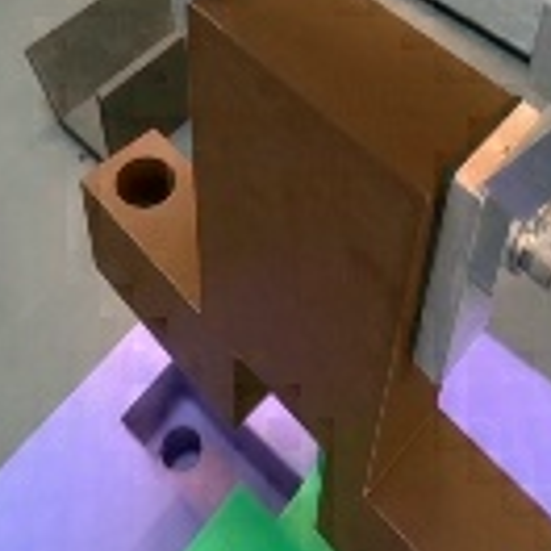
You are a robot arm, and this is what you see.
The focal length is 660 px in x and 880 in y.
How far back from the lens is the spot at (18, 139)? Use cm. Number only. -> 45.0
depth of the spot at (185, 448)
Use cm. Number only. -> 29.9
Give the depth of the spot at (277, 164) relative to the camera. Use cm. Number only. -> 13.8
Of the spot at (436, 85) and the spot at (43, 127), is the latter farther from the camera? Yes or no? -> yes
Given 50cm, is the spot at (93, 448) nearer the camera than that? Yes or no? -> yes
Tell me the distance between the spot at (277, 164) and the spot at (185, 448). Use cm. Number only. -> 18.3
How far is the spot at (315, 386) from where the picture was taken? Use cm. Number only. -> 15.9
